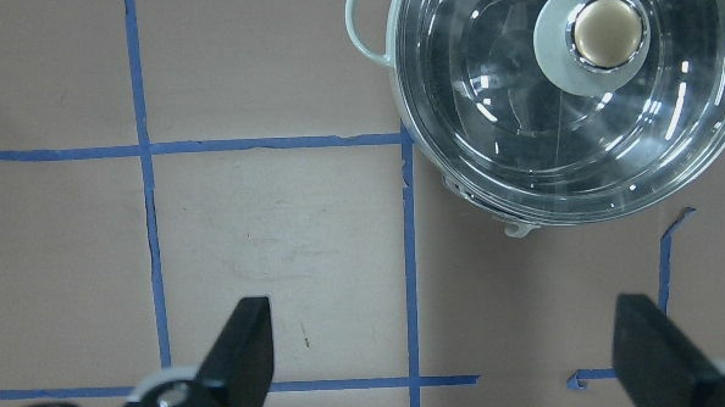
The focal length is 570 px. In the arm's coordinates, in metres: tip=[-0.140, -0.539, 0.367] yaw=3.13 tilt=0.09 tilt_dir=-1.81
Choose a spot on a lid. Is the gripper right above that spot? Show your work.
Lid: pixel (579, 33)
Going straight down, the gripper lands at: (414, 168)
Offset right in the picture ≈ 0.088 m
Offset up in the picture ≈ 0.095 m
Picture right, in the arm's axes = (cos(yaw), sin(yaw)) = (cos(3.13), sin(3.13)) = (-1.000, 0.012)
Picture up, in the arm's axes = (-sin(yaw), cos(yaw)) = (-0.012, -1.000)
Move = offset right × picture right + offset up × picture up = 0.088 × (-1.000, 0.012) + 0.095 × (-0.012, -1.000) = (-0.089, -0.094) m
Goal = tip + move = (-0.140, -0.539) + (-0.089, -0.094) = (-0.229, -0.633) m
Length of the move = √((-0.089)² + (-0.094)²) = 0.129 m
Lined up (within 0.02 m)? 0.129 ≥ 0.02, so no
